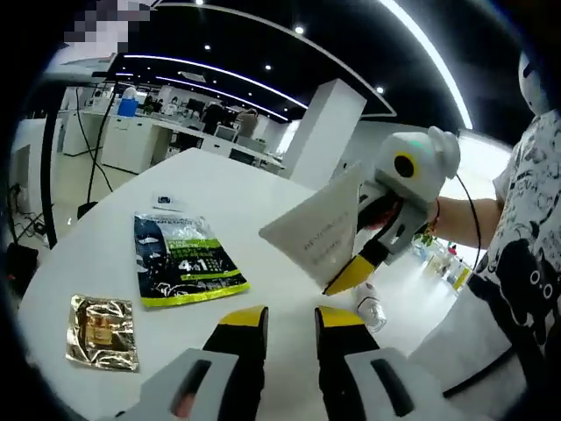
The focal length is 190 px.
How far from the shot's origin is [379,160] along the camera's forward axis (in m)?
0.174

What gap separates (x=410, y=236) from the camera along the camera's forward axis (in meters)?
0.155

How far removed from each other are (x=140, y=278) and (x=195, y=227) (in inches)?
5.10

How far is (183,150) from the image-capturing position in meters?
2.488

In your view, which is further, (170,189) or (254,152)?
(254,152)

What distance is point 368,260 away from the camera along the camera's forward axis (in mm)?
154

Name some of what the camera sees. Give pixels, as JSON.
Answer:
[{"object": "white table", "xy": [245, 189]}, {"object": "gold foil sachet", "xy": [101, 331]}, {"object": "small clear bottle", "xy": [369, 304]}]

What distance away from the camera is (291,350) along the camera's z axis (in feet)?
0.465

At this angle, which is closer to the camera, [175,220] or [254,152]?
[175,220]

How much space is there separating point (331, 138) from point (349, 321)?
3053mm

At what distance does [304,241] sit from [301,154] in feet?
9.265

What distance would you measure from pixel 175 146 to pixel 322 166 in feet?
8.184

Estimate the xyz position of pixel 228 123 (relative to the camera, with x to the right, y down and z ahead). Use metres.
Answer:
(-1.255, -2.058, 3.305)

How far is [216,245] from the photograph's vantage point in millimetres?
237

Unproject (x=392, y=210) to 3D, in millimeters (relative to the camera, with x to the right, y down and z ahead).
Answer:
(124, -14, 198)

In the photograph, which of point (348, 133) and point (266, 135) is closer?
point (348, 133)

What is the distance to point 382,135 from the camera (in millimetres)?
2962

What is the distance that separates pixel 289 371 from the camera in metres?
0.119
